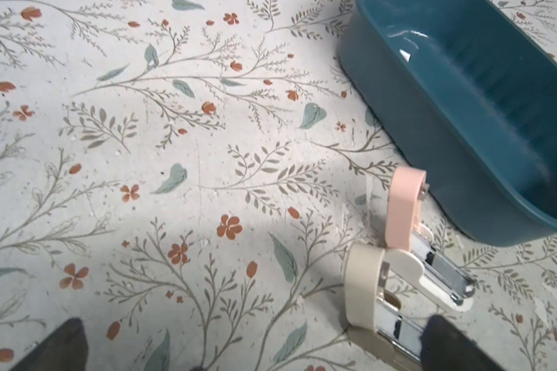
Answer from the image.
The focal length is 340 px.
### If this image were rotated 180 degrees, which side of the gripper would the cream stapler be on, right or left?
A. left
B. right
A

### From the middle of the image, which direction, left or right, should a sideways sweep go so that it meets the teal bin at <534, 165> on its way to the border?
A. left
B. right
B

### To tow the cream stapler closer to the centre of the photo, which side of it should the rope be tied to, left or right?
A. right
B. left
B

